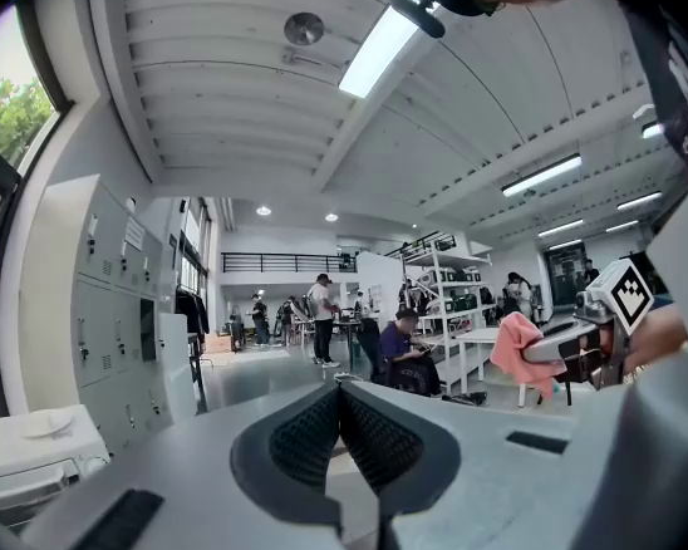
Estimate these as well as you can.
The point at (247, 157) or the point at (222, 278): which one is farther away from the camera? The point at (222, 278).
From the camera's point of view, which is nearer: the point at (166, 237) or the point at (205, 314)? The point at (166, 237).
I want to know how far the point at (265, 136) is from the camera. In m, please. 1.53 m.
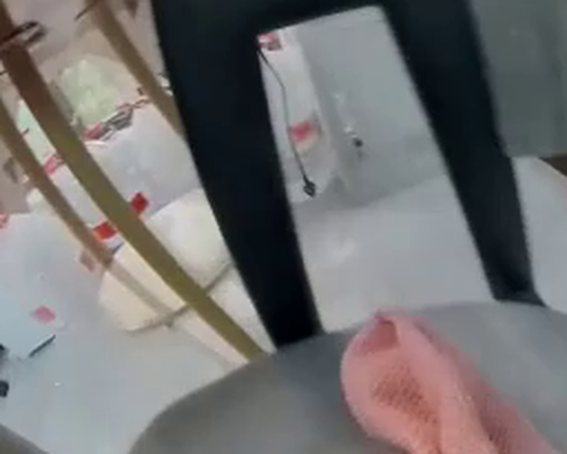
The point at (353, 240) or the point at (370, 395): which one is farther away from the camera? The point at (353, 240).
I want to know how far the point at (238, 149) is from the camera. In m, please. 0.16 m.
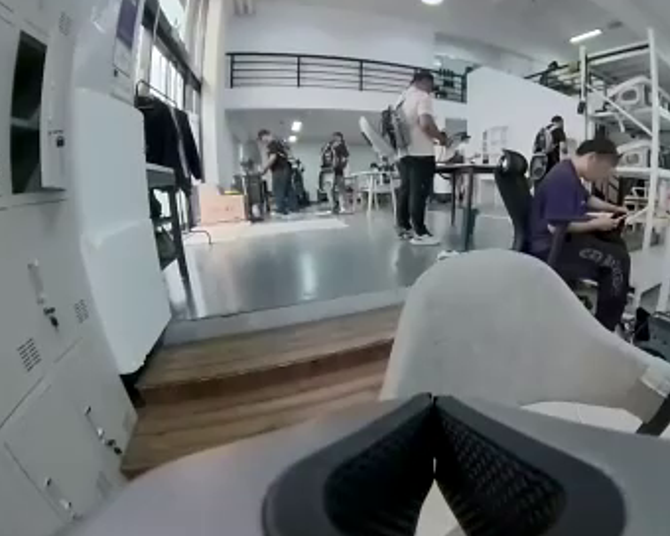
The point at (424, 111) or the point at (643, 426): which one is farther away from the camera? The point at (424, 111).
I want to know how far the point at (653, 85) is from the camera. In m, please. 0.96 m.
